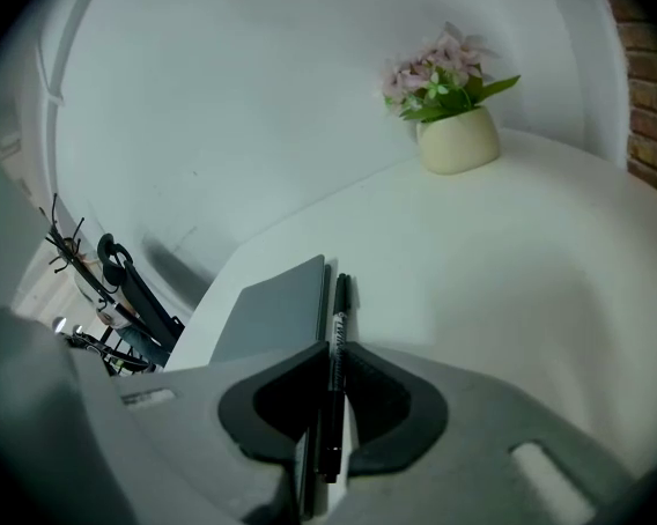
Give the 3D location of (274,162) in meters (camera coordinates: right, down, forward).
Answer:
(-0.132, -0.238, 0.374)

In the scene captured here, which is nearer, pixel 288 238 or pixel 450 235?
pixel 450 235

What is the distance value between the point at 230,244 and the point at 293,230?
1.097 feet

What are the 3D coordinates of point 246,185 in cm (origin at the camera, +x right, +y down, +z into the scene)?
(-22.0, -20.3, 42.0)

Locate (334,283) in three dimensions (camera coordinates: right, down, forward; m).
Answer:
(0.006, 0.022, 0.179)

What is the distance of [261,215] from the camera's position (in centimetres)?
47.7

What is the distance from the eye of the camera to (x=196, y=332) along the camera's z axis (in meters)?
0.28

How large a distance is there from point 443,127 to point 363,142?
0.623 feet

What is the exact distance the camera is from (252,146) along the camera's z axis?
351 millimetres

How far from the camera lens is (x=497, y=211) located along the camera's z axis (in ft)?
0.40

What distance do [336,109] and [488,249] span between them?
0.37 metres

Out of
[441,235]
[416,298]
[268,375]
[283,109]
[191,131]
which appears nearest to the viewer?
[268,375]

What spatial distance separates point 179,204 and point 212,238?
0.17 m

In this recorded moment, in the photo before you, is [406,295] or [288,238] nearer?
[406,295]

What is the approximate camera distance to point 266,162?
375mm

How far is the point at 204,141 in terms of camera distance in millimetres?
344

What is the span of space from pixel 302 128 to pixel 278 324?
382mm

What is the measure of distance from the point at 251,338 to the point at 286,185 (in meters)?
0.36

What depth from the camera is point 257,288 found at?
237mm

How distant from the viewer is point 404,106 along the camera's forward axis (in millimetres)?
198

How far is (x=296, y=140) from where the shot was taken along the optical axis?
33.6 cm

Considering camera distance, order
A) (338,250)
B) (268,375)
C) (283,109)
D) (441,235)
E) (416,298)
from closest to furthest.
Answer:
(268,375) < (416,298) < (441,235) < (338,250) < (283,109)
